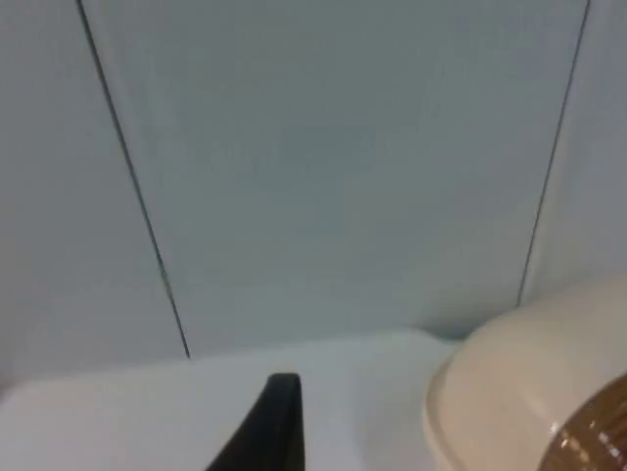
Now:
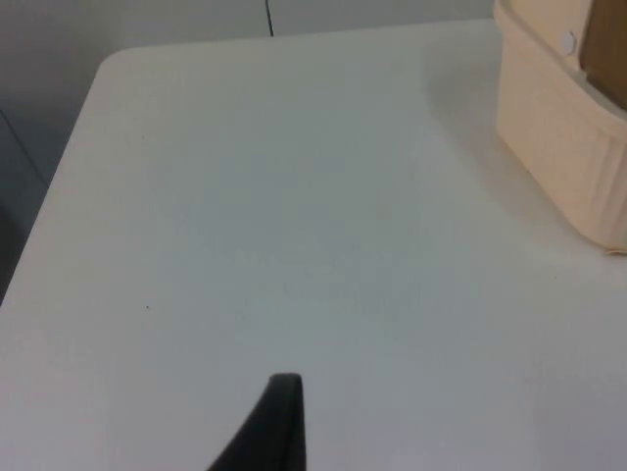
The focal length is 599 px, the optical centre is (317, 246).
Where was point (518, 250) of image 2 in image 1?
out of view
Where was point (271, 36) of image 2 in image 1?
[187, 358]
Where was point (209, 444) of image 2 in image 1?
out of view
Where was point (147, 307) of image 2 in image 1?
out of view
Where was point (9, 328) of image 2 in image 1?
out of view
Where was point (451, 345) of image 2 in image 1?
out of view
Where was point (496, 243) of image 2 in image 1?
out of view
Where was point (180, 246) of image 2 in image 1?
out of view
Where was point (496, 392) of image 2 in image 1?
out of view
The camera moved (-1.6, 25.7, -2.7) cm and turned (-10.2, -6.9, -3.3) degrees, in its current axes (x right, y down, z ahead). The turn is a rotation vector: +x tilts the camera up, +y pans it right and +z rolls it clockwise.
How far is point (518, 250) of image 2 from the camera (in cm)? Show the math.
Same point in image 1: out of view, so can't triangulate
Depth ≈ 48.8 cm
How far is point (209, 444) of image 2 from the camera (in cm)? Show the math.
Same point in image 1: out of view, so can't triangulate
Depth ≈ 39.6 cm
